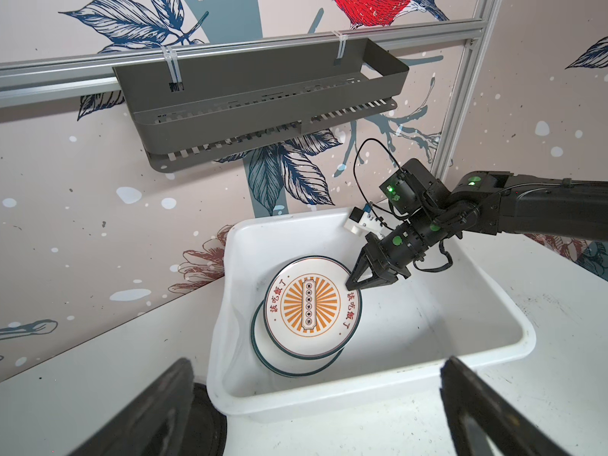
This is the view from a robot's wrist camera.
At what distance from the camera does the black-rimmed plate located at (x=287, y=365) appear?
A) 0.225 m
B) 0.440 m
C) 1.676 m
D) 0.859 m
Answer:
B
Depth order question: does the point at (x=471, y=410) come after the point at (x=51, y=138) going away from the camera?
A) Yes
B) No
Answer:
B
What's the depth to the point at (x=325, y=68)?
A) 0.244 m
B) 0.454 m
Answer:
B
